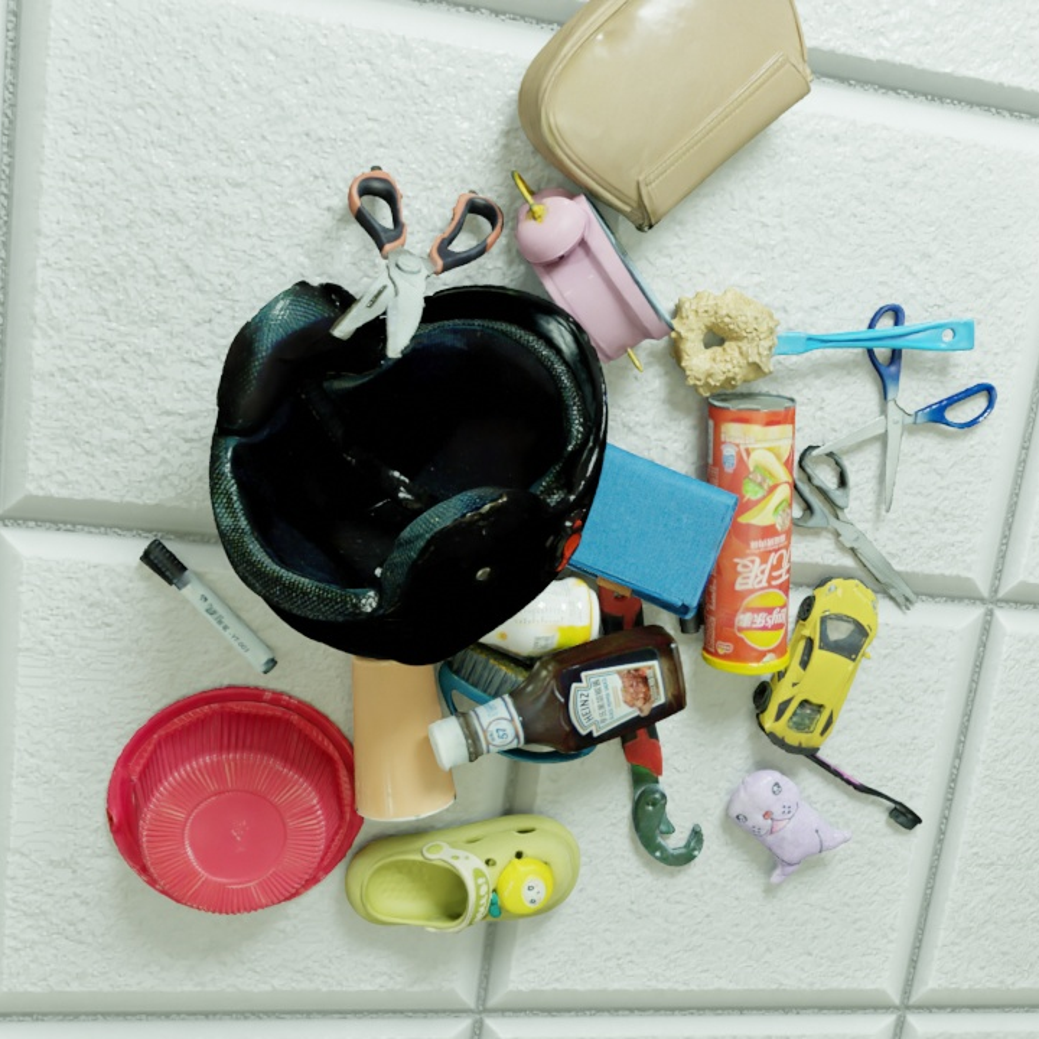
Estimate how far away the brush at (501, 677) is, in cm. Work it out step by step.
Edge pixels: (473, 645), (560, 763)
True span parallel to the image plane ≈ 11.5 cm
Span in pixels = √((560 - 473)² + (763 - 645)²) = 147 px
Focal length ≈ 1320 px
Depth = focal length × true span / span in pixels = 1320 × 11.5 / 147 = 103.3 cm
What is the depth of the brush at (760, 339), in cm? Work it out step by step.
Edge pixels: (682, 372), (973, 322)
True span parallel to the image plane ≈ 22.9 cm
Span in pixels = √((973 - 682)² + (372 - 322)²) = 295 px
Depth = focal length × true span / span in pixels = 1320 × 22.9 / 295 = 102.5 cm
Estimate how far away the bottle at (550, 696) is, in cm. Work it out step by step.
Edge pixels: (431, 745), (683, 667)
True span parallel to the image plane ≈ 19.8 cm
Span in pixels = √((683 - 431)² + (745 - 667)²) = 264 px
Depth = focal length × true span / span in pixels = 1320 × 19.8 / 264 = 99.0 cm
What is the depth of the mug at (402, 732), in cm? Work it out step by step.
Edge pixels: (395, 662), (403, 821)
True span parallel to the image plane ≈ 12.2 cm
Span in pixels = √((403 - 395)² + (821 - 662)²) = 159 px
Depth = focal length × true span / span in pixels = 1320 × 12.2 / 159 = 101.3 cm
